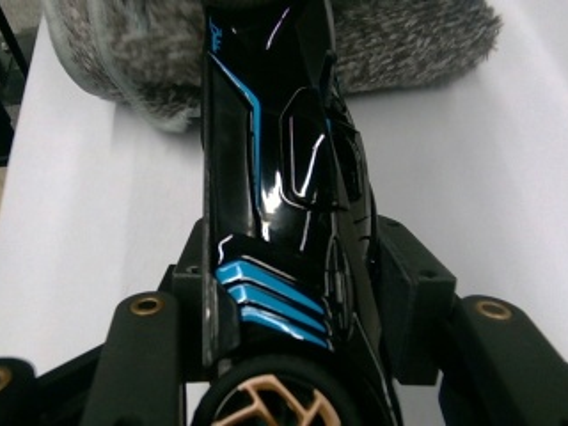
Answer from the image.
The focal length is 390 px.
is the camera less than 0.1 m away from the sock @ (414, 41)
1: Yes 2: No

2

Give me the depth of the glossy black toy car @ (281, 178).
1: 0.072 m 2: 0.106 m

1

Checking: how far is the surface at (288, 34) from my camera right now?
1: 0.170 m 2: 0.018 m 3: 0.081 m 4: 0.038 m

3

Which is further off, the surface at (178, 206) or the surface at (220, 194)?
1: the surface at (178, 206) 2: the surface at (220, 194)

1

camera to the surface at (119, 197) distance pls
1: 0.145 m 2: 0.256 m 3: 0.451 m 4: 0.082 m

1

